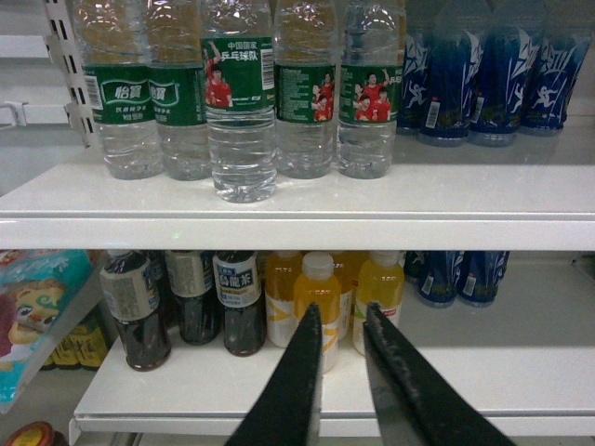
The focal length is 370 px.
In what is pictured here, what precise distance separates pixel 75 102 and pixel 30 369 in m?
0.427

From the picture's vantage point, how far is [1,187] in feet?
2.263

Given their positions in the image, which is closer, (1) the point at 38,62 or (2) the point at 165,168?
(2) the point at 165,168

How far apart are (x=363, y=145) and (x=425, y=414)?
36.3 cm

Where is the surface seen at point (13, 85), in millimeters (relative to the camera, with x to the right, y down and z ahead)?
(-474, -240, 602)

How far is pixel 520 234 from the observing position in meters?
0.347

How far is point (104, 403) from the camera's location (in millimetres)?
503

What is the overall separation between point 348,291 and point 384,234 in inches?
8.73

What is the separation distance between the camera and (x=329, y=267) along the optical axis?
1.548 feet

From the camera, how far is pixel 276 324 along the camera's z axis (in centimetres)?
55.7

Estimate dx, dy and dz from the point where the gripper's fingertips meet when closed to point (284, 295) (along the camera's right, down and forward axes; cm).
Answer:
(-3.8, 6.7, 42.7)

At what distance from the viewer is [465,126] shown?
52.5cm

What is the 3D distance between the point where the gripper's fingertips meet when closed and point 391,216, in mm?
257

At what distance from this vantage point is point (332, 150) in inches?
16.67

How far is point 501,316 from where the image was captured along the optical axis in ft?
2.171

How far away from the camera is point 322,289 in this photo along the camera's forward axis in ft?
1.567

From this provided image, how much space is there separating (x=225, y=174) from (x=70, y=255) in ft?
1.417

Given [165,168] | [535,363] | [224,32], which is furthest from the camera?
[535,363]

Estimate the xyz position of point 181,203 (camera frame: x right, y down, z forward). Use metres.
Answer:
(-0.118, -0.028, 0.358)

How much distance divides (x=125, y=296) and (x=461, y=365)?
49.2 cm

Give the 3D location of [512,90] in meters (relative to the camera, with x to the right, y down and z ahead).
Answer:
(0.280, -0.193, 0.499)

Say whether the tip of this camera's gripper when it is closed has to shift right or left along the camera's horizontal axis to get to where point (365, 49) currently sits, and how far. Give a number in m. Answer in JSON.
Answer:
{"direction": "right", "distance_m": 0.049}

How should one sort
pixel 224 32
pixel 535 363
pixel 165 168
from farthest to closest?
pixel 535 363 > pixel 165 168 > pixel 224 32

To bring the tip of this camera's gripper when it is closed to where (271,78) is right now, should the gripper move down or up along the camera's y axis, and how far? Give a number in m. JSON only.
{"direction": "up", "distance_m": 0.156}

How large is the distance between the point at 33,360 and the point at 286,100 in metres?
0.447

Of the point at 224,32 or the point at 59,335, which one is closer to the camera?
the point at 224,32
